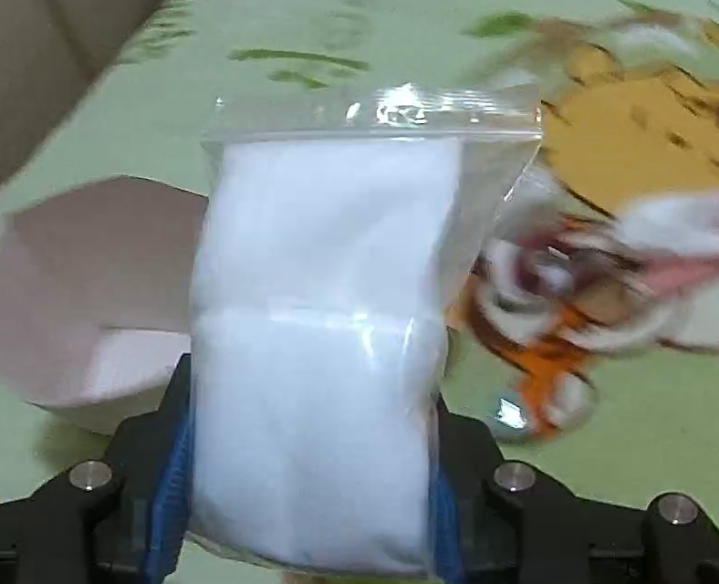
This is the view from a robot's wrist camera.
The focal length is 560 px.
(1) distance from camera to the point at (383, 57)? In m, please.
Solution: ~0.662 metres.
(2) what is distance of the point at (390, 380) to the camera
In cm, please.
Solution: ~9.5 centimetres.
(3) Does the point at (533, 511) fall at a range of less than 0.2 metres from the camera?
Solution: Yes.
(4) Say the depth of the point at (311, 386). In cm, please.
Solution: ~9.7 centimetres.
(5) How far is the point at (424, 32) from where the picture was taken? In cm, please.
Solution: ~68.3 centimetres.
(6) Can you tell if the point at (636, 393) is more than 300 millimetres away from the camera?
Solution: Yes.
